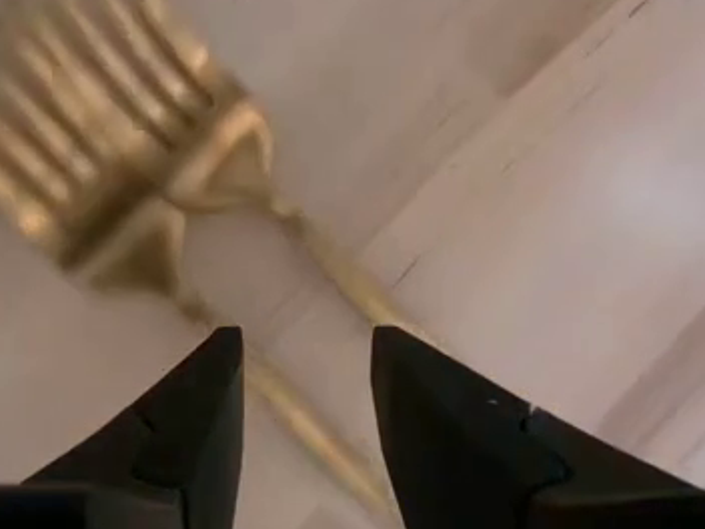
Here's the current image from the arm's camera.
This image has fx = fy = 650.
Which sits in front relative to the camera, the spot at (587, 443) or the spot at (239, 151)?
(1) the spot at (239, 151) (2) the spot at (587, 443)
2

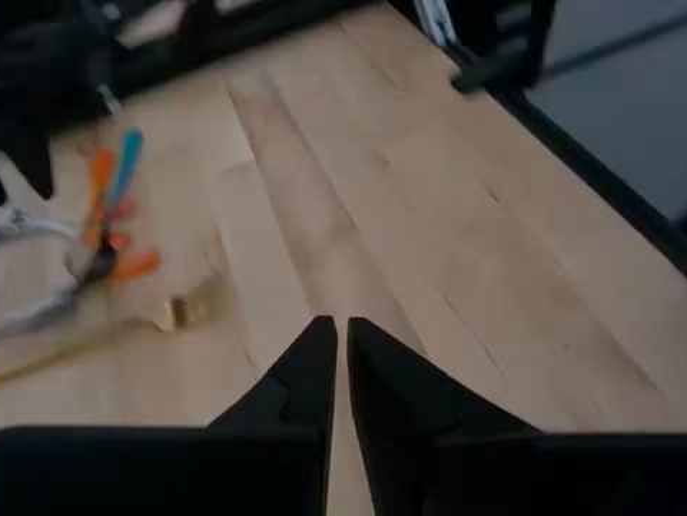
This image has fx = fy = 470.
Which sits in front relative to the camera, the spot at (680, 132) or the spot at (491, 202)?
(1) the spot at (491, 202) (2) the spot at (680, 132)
1

